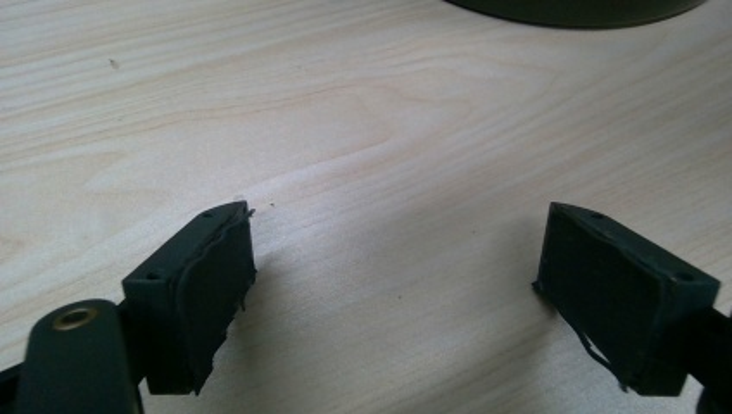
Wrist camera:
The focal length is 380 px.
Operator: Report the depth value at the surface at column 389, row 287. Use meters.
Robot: Approximately 0.104 m.
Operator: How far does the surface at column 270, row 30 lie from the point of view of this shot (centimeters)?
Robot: Approximately 15.2 cm.
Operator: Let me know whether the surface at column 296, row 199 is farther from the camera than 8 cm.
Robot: Yes.
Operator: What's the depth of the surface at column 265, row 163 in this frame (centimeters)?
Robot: Approximately 12.2 cm.
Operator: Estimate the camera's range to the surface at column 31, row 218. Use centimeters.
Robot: Approximately 11.2 cm.
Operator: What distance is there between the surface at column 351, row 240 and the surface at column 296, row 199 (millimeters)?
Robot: Approximately 22 mm.
